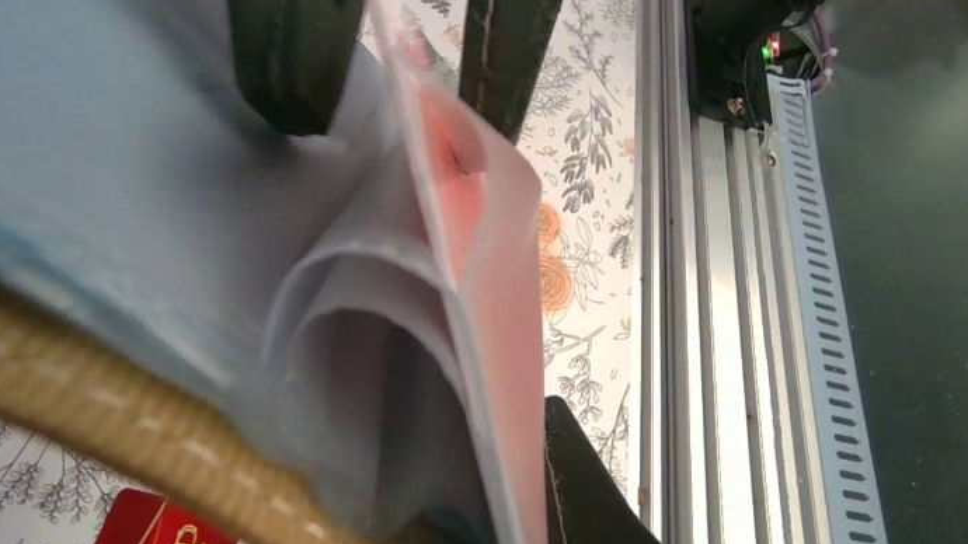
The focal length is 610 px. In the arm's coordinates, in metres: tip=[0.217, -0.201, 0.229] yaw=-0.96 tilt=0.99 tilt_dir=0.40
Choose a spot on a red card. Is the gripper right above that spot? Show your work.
Red card: pixel (142, 513)
Where the gripper would land: (373, 515)
Offset right in the image ≈ -0.098 m
Offset up in the image ≈ -0.001 m
Image right, in the arm's axes = (cos(yaw), sin(yaw)) = (cos(-0.96), sin(-0.96)) = (0.574, -0.819)
Image up, in the arm's axes = (-sin(yaw), cos(yaw)) = (0.819, 0.574)
Move = offset right × image right + offset up × image up = -0.098 × (0.574, -0.819) + (-0.001) × (0.819, 0.574) = (-0.057, 0.080) m
Goal = tip + move = (0.217, -0.201) + (-0.057, 0.080) = (0.160, -0.121) m
Distance to move = √((-0.057)² + 0.080²) = 0.098 m
Lined up (within 0.02 m)? 0.098 ≥ 0.02, so no
